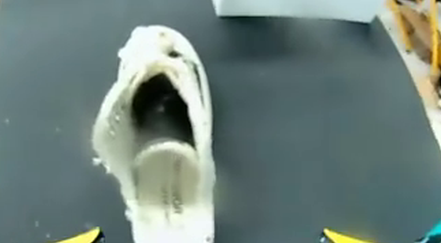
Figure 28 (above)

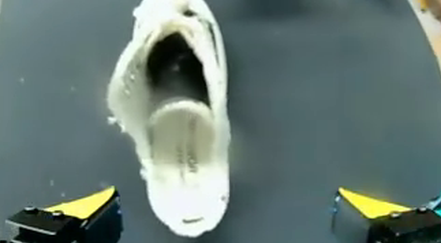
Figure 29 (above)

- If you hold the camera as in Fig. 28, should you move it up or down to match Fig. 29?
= down
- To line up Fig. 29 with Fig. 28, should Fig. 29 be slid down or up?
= down
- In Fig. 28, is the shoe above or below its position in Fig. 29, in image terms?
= below
